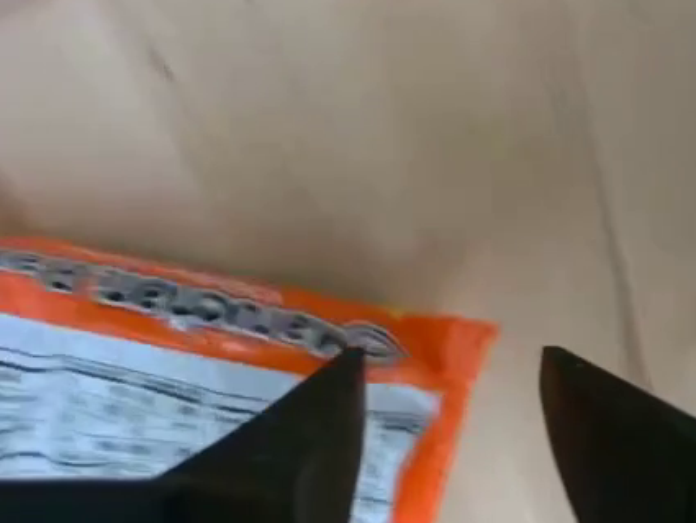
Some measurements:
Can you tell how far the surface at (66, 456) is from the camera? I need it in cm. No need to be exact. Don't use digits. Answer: Twelve centimetres.
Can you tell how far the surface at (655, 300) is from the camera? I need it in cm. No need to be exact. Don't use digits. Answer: Fifteen centimetres.
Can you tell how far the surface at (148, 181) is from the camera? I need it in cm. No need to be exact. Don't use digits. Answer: Fourteen centimetres.
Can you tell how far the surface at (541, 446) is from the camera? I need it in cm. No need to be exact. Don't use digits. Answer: Seventeen centimetres.
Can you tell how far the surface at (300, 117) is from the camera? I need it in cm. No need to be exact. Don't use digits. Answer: Thirteen centimetres.
